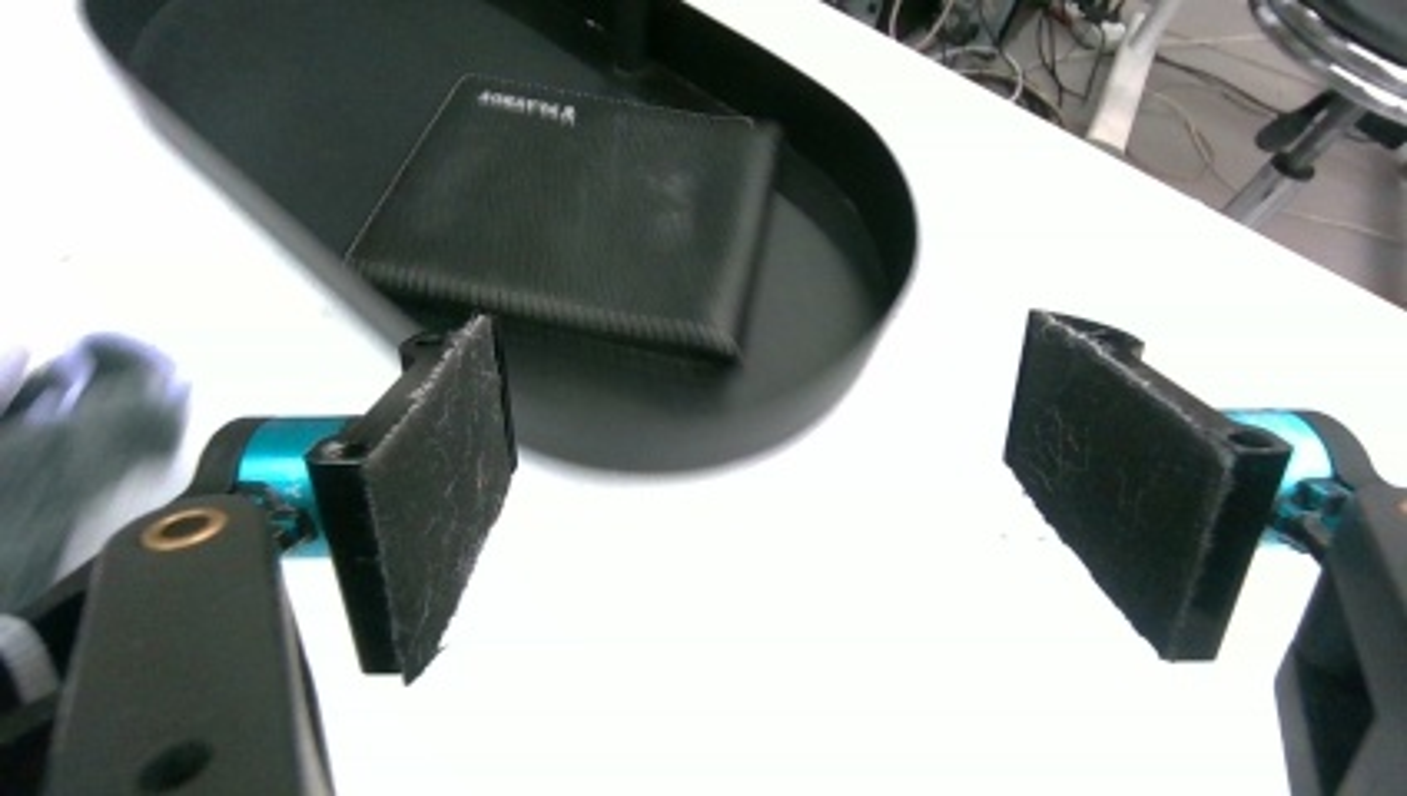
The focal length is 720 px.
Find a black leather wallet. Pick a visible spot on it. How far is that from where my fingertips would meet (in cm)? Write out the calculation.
Where the fingertips would meet: at (759, 439), depth: about 11.2 cm
Black leather wallet: at (569, 217), depth: about 21.2 cm
Ahead = object depth - fingertip depth = 21.2 - 11.2 = 10.0 cm
Right of the fingertips: about -4.8 cm
Down from the fingertips: about -6.0 cm
Distance = sqrt(ahead^2 + right^2 + down^2) = sqrt(10.0^2 + (-4.8)^2 + (-6.0)^2) = 12.6 cm
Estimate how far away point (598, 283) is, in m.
0.199
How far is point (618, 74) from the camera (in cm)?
27.4
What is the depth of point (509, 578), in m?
0.170
